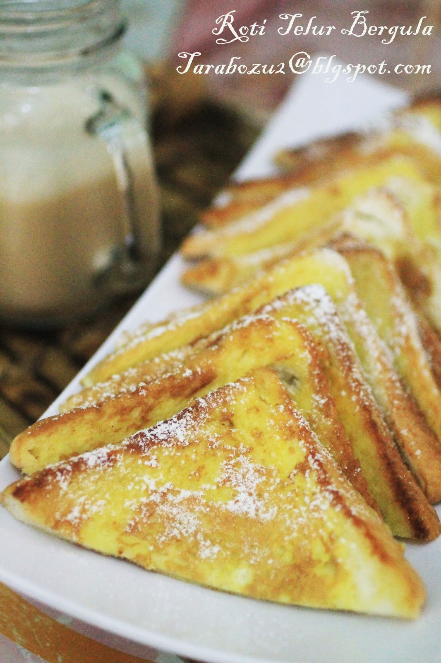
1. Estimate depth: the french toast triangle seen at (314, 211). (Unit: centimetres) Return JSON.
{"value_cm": 43.6}
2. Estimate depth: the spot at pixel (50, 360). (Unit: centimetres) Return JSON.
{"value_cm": 41.4}
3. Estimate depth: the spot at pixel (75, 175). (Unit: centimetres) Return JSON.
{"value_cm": 39.5}
